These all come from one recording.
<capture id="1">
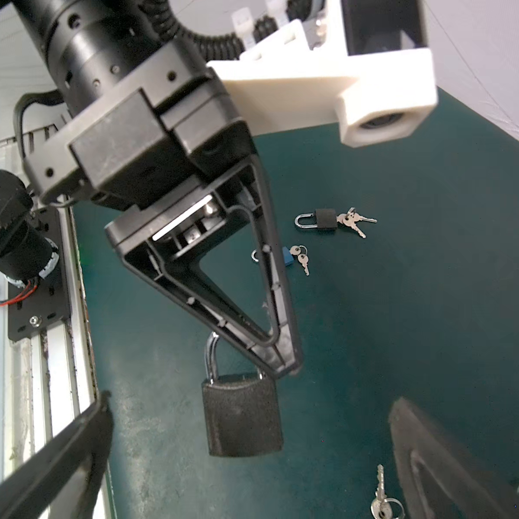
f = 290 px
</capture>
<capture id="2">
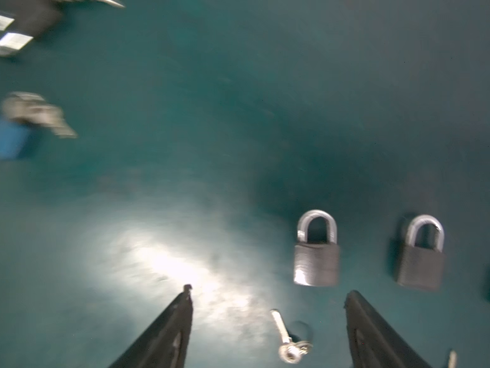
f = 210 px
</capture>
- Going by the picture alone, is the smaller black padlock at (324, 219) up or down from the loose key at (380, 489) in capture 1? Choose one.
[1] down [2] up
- 2
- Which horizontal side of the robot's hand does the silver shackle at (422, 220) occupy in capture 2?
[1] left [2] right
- 2
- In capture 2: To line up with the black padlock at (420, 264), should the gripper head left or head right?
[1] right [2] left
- 1
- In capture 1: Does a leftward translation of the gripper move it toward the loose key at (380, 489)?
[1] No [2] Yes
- 1
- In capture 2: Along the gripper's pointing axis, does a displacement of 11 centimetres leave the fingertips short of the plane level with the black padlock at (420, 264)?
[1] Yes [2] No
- 2
